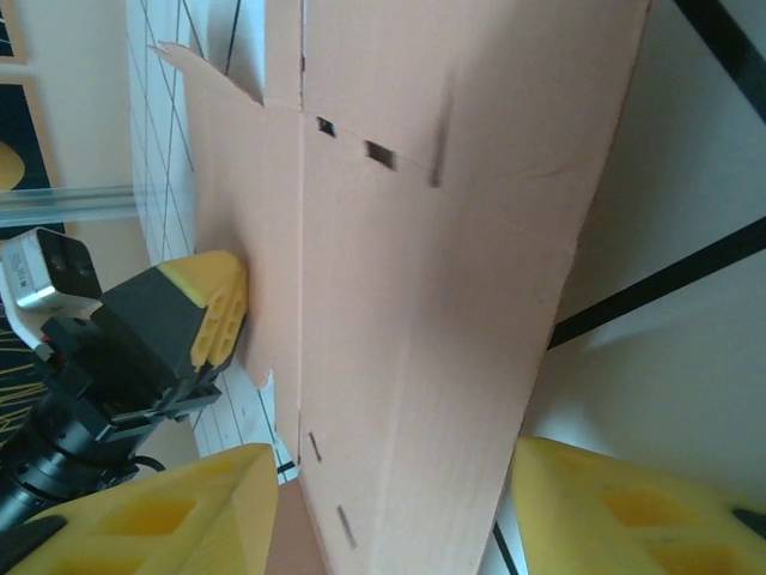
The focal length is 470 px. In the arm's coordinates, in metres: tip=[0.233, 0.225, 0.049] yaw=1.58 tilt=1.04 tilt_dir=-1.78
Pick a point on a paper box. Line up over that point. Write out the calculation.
Paper box: at (402, 191)
Spot straight below the gripper: (506, 422)
Gap right in the image: about -0.042 m
Gap up in the image: about 0.049 m
Image right, in the arm's axes = (cos(yaw), sin(yaw)) = (cos(1.58), sin(1.58)) = (-0.009, 1.000)
Image up, in the arm's axes = (-sin(yaw), cos(yaw)) = (-1.000, -0.009)
Move = gap right * image right + gap up * image up = -0.042 * (-0.009, 1.000) + 0.049 * (-1.000, -0.009) = (-0.049, -0.042) m
New position = tip + move = (0.233, 0.225) + (-0.049, -0.042) = (0.184, 0.183) m
Length of the move = sqrt((-0.049)^2 + (-0.042)^2) = 0.065 m
Lined up already (within 0.02 m)? 0.065 >= 0.02, so no
